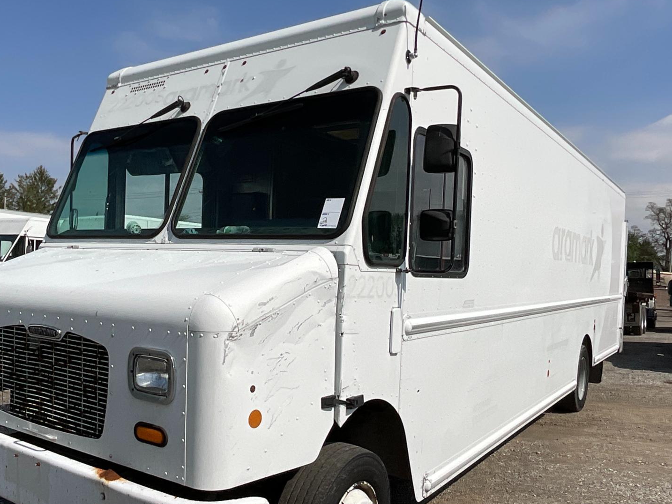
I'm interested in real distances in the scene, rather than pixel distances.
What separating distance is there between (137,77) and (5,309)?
2.05 meters

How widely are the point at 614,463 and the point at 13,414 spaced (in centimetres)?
522

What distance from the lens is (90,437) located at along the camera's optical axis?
116 inches

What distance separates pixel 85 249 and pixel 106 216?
268 millimetres

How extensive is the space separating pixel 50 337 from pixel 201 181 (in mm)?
1256

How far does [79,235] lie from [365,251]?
2.13 metres

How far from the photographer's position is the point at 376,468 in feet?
11.0

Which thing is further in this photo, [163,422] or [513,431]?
[513,431]

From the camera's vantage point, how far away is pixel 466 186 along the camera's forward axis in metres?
4.45

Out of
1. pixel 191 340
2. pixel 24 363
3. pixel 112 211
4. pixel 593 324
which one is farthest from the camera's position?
pixel 593 324

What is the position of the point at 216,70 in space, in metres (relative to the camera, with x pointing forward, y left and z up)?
(4.18, 0.75, 1.13)

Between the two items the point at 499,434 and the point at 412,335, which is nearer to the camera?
the point at 412,335

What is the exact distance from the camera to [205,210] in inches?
150

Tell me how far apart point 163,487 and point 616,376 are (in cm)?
1054

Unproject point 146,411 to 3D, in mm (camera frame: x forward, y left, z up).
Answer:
(2709, 785, -665)

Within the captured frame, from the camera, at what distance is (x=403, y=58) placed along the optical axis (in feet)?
11.9

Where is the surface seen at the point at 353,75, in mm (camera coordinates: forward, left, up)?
(3578, -86, 927)

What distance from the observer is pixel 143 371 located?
2.74m

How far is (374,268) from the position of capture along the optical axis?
3407 millimetres

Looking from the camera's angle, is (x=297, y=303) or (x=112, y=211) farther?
(x=112, y=211)

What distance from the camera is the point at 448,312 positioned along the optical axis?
4.19m

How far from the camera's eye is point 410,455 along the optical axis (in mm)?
3763

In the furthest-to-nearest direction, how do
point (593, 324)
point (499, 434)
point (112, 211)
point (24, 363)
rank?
point (593, 324), point (499, 434), point (112, 211), point (24, 363)
